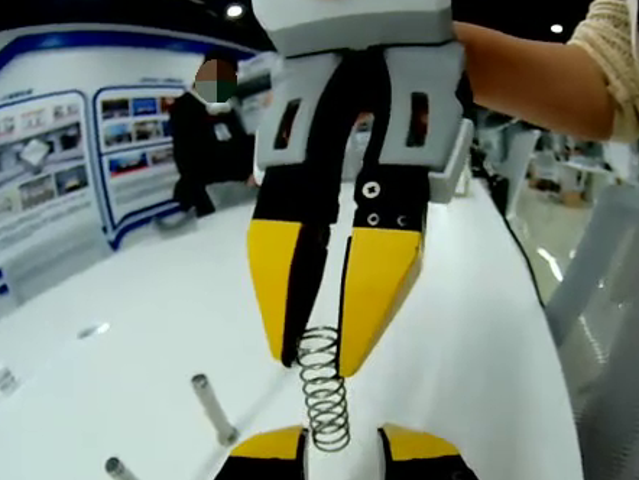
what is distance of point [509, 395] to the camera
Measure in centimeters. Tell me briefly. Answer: 17.5 centimeters, roughly.
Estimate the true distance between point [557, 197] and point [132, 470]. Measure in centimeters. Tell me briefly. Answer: About 557.9 centimeters.
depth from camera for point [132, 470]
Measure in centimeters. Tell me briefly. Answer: 14.4 centimeters from the camera.
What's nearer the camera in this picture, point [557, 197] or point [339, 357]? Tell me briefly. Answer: That's point [339, 357].
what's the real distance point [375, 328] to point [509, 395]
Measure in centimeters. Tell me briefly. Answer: approx 17.9 centimeters
